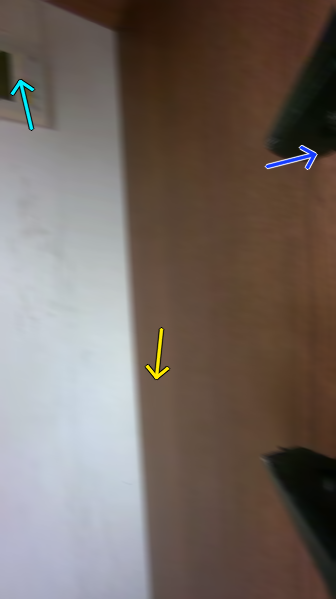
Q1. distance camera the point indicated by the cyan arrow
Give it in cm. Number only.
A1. 52.4

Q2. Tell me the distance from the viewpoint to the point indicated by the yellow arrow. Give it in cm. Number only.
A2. 54.7

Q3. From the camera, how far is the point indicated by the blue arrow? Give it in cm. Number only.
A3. 9.3

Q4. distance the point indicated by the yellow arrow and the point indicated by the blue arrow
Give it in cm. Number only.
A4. 49.4

